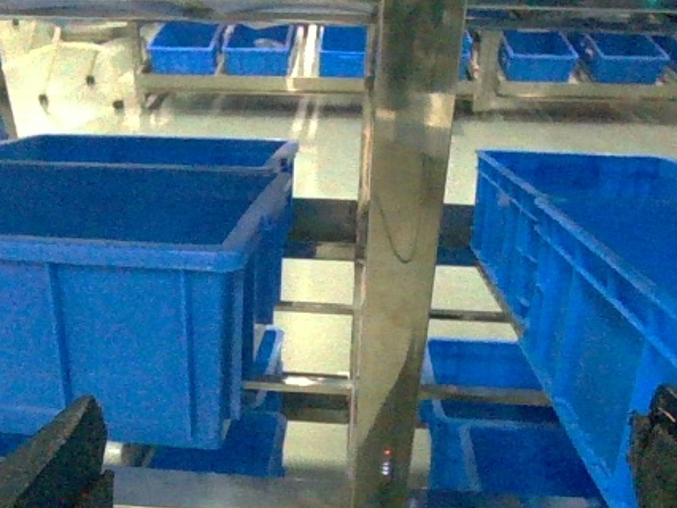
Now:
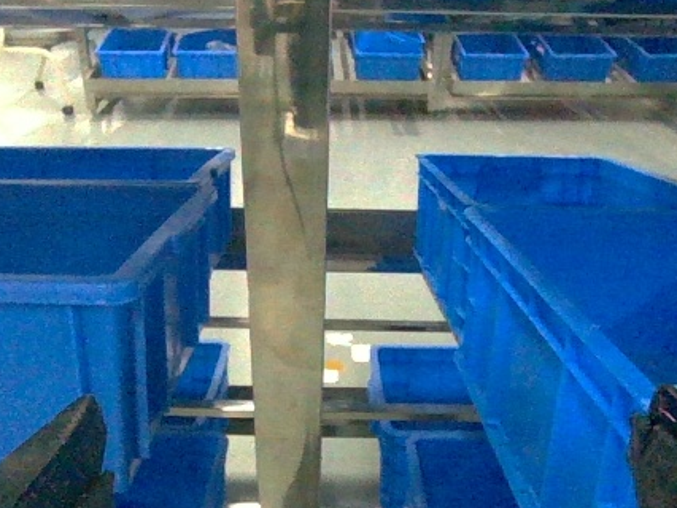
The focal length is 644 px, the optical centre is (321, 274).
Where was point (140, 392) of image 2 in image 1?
[235, 357]
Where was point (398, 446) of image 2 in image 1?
[451, 433]
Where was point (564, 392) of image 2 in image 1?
[645, 365]
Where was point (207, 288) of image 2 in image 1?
[280, 270]
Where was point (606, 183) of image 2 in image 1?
[666, 182]
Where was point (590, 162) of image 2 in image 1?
[649, 161]
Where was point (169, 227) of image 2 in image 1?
[258, 207]
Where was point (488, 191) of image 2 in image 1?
[547, 187]
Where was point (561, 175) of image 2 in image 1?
[620, 174]
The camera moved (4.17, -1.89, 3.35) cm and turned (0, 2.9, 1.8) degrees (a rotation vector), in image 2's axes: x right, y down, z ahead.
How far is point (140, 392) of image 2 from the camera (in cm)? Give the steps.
Same point in image 1: (235, 357)
Lens distortion: small
Without the rotation = (235, 357) rotated by (0, -2.9, -1.8) degrees = (204, 361)
Shift in x = 204 - 140 = 64 px
Pixels from centre = 204 - 321 = -117 px
Depth = (focal length * move right - pixels from centre * move ahead) / shift = (644 * 4.17 - (-117) * 3.35) / 64 = (2685.48 - (-391.95)) / 64 = 3077.43 / 64 = 48.1 cm
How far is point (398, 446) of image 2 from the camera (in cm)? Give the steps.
Same point in image 1: (451, 433)
Lens distortion: small
Without the rotation = (451, 433) rotated by (0, -2.9, -1.8) degrees = (422, 428)
Shift in x = 422 - 398 = 24 px
Pixels from centre = 422 - 321 = 101 px
Depth = (focal length * move right - pixels from centre * move ahead) / shift = (644 * 4.17 - 101 * 3.35) / 24 = (2685.48 - 338.35) / 24 = 2347.13 / 24 = 97.8 cm
